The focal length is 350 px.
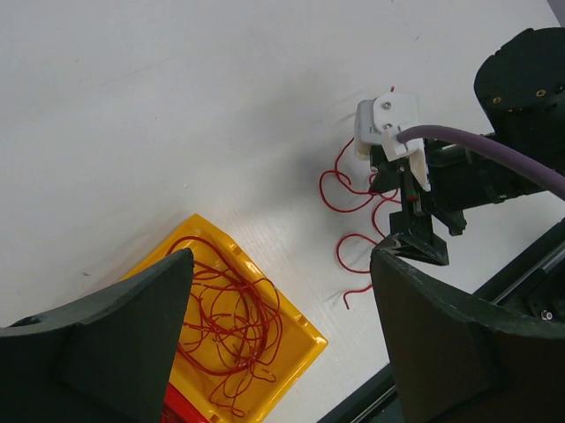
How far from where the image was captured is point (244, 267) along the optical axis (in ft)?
1.032

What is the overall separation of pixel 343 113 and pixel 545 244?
368 millimetres

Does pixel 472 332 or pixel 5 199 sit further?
pixel 5 199

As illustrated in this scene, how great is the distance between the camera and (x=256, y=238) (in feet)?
1.306

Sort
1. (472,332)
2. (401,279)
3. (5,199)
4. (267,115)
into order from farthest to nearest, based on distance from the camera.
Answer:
1. (267,115)
2. (5,199)
3. (401,279)
4. (472,332)

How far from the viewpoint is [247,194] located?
0.401m

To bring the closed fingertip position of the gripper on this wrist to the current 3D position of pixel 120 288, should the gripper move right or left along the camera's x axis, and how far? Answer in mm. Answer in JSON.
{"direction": "left", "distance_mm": 45}

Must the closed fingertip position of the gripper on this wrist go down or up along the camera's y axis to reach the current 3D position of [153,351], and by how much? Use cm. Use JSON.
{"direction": "down", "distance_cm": 2.4}

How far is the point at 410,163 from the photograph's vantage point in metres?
0.261

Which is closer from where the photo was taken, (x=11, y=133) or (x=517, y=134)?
(x=517, y=134)

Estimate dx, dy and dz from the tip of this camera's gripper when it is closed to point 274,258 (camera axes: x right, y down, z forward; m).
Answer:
(-0.011, 0.031, 0.251)

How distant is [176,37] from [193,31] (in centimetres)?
2.3

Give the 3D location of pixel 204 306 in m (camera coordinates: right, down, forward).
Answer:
(-0.086, 0.095, 0.368)

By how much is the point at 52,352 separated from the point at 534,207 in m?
0.618

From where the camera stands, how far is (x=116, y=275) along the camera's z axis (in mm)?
354

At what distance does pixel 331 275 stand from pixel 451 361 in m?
0.341

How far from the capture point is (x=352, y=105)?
0.453 m

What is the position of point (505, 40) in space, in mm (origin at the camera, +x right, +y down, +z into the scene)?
(348, -278, 541)

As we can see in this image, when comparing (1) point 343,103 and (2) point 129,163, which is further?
(1) point 343,103

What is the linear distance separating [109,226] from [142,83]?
0.539 feet

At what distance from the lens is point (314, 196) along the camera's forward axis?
0.423 metres

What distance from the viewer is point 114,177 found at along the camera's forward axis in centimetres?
36.5

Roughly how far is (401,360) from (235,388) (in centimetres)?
27.1

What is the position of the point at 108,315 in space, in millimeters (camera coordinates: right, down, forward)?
(-41, 23, 80)

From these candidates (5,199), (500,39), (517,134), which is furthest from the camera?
(500,39)

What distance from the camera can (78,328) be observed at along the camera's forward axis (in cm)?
6.9

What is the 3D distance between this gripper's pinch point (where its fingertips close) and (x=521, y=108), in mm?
168
